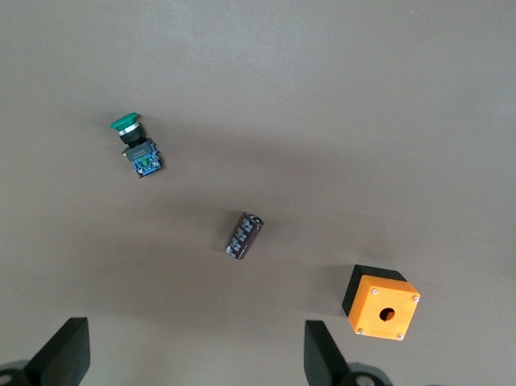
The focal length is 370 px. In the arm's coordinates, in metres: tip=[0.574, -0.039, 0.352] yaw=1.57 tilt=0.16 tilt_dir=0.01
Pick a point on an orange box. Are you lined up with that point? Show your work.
Orange box: at (381, 301)
Spot straight below the gripper: (213, 169)
Error right in the image ≈ 0.225 m
Error up in the image ≈ -0.173 m
Image right, in the arm's axes = (cos(yaw), sin(yaw)) = (cos(1.57), sin(1.57)) = (0.001, 1.000)
Image up, in the arm's axes = (-sin(yaw), cos(yaw)) = (-1.000, 0.001)
Move = error right × image right + error up × image up = 0.225 × (0.001, 1.000) + (-0.173) × (-1.000, 0.001) = (0.173, 0.225) m
Goal = tip + move = (0.574, -0.039) + (0.173, 0.225) = (0.747, 0.186) m
Distance to move = √(0.173² + 0.225²) = 0.284 m
Lined up (within 0.02 m)? 0.284 ≥ 0.02, so no
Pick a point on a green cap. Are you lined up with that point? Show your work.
Green cap: at (125, 120)
Spot straight below the gripper: (213, 169)
Error right in the image ≈ -0.107 m
Error up in the image ≈ 0.069 m
Image right, in the arm's axes = (cos(yaw), sin(yaw)) = (cos(1.57), sin(1.57)) = (0.001, 1.000)
Image up, in the arm's axes = (-sin(yaw), cos(yaw)) = (-1.000, 0.001)
Move = error right × image right + error up × image up = -0.107 × (0.001, 1.000) + 0.069 × (-1.000, 0.001) = (-0.069, -0.107) m
Goal = tip + move = (0.574, -0.039) + (-0.069, -0.107) = (0.505, -0.146) m
Distance to move = √((-0.069)² + (-0.107)²) = 0.127 m
Lined up (within 0.02 m)? 0.127 ≥ 0.02, so no
